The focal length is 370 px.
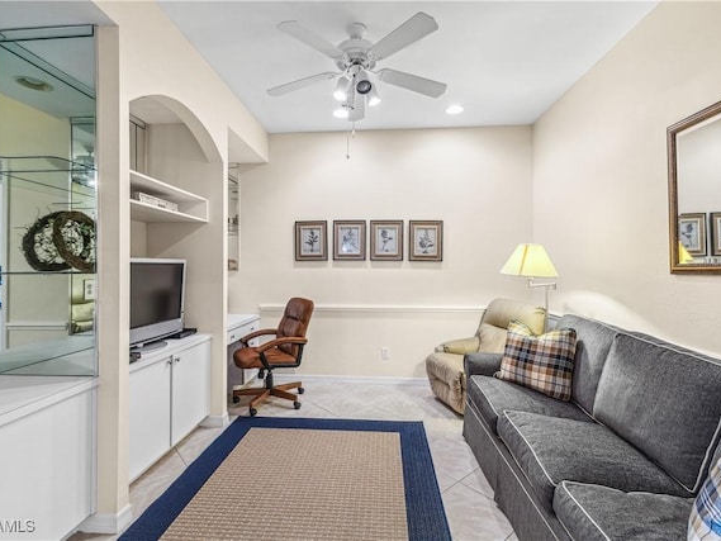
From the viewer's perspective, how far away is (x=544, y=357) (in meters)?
2.43

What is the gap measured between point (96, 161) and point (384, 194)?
9.29ft

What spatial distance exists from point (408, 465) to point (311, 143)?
3355 millimetres

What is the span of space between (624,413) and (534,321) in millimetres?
1473

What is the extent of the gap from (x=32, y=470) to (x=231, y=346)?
6.76ft

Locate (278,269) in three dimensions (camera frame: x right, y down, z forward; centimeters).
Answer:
(-95, -1, 426)

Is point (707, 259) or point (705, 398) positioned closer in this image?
point (705, 398)

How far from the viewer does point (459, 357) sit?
351cm

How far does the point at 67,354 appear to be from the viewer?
1934 millimetres

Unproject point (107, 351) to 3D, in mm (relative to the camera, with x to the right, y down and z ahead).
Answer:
(-1290, 413, 1874)

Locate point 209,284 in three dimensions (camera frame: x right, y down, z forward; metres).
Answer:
(-1.24, 0.12, 3.05)

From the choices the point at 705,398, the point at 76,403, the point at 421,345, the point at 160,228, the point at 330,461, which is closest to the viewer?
the point at 705,398

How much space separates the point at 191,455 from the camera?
8.55 feet

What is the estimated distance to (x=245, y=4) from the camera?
7.01 feet

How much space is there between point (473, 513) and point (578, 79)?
10.7ft

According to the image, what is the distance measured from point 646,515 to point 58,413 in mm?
2330

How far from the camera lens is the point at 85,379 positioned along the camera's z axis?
71.7 inches

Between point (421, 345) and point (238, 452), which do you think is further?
point (421, 345)

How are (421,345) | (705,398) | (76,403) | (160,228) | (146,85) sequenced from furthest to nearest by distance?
(421,345)
(160,228)
(146,85)
(76,403)
(705,398)

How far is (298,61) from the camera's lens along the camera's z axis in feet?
8.97

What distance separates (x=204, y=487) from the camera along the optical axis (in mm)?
2194

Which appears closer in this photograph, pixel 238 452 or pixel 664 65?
pixel 664 65

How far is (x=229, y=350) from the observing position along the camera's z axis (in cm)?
356
